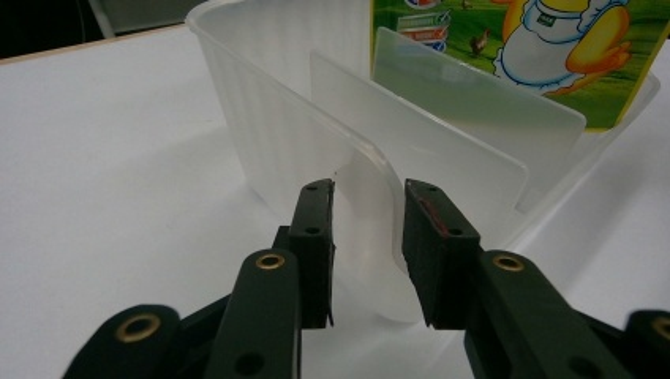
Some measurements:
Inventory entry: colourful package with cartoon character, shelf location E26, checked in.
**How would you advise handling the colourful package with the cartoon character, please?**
Grip it gently and lift it straight up so that it clears the plastic walls around it.

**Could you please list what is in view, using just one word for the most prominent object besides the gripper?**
Bin

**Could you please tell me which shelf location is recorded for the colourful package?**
The recorded shelf location is E26.

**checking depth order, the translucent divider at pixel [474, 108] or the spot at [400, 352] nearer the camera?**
the spot at [400, 352]

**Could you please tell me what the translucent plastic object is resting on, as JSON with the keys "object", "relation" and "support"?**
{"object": "translucent plastic object", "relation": "on", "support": "white surface"}

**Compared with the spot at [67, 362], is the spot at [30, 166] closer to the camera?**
no

